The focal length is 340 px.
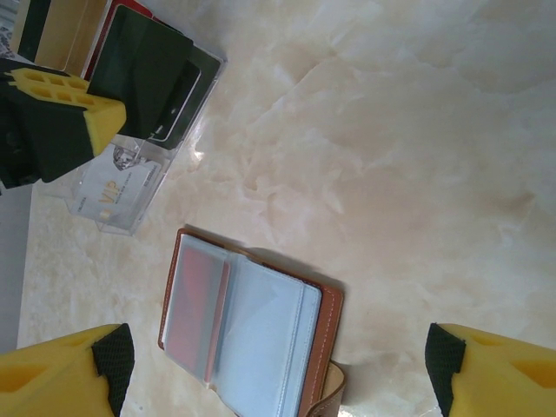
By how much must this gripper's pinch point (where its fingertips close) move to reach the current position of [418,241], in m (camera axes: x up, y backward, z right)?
(0.021, -0.068, 0.066)

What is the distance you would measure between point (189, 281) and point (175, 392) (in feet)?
0.320

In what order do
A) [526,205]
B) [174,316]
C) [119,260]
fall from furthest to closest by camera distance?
[119,260] → [174,316] → [526,205]

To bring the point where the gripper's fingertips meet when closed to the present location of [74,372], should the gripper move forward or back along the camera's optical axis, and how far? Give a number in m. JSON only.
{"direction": "back", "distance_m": 0.025}

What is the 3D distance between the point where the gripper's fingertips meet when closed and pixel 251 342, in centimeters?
12.9

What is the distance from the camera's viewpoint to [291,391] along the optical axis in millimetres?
192

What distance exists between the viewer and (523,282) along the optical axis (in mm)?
133

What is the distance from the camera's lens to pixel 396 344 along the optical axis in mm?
164

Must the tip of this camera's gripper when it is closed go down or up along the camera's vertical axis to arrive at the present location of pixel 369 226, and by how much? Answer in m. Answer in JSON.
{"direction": "up", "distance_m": 0.028}

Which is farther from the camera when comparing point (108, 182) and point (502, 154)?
point (108, 182)

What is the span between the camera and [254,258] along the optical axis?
8.91 inches

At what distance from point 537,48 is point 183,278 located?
248 millimetres

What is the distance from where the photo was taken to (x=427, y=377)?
0.154 m

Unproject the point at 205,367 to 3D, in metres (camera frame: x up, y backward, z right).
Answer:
(-0.109, -0.239, -0.051)

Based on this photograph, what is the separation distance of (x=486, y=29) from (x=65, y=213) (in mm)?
523

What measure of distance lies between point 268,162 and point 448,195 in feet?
0.382

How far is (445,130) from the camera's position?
0.157 meters

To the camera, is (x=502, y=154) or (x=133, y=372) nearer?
(x=502, y=154)

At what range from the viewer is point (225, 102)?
26.5 centimetres

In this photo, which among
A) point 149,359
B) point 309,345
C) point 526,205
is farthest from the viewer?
point 149,359

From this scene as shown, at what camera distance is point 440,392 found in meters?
0.086

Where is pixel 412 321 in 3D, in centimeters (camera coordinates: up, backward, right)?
(-5.2, -16.0, 6.3)

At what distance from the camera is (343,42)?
0.649ft

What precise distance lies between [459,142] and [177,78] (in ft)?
0.677

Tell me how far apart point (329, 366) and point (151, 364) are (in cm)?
19.4

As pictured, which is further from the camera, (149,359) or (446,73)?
(149,359)

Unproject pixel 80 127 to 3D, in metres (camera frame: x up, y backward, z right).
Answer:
(0.052, -0.209, -0.122)
